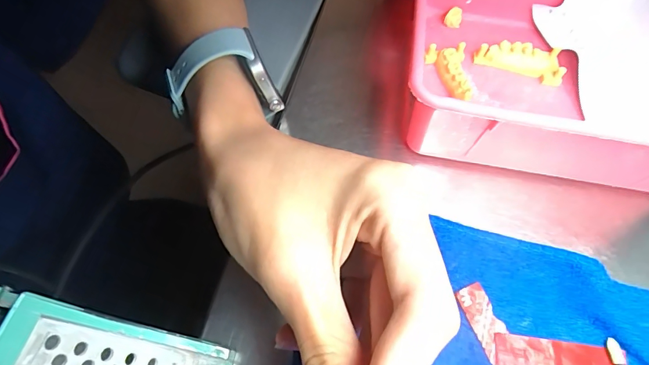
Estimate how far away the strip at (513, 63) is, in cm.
26.5
